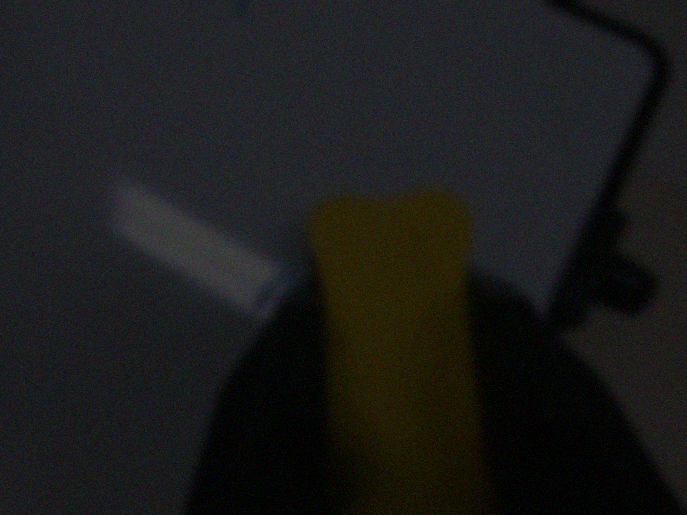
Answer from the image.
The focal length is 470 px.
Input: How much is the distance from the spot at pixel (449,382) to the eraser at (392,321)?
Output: Just about 1.6 centimeters.
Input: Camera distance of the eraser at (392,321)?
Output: Maybe 9.3 centimeters.
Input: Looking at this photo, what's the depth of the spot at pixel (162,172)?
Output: Somewhere near 11.7 centimeters.
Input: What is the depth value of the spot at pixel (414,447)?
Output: 8.3 centimeters.
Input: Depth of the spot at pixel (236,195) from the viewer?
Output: Its depth is about 11.6 centimeters.
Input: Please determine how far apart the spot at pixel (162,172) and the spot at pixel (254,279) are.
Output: 3.7 centimeters or so.
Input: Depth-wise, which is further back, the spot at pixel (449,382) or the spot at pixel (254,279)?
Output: I think the spot at pixel (254,279).
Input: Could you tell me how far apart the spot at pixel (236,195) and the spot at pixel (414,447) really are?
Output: Looks like 7.1 centimeters.
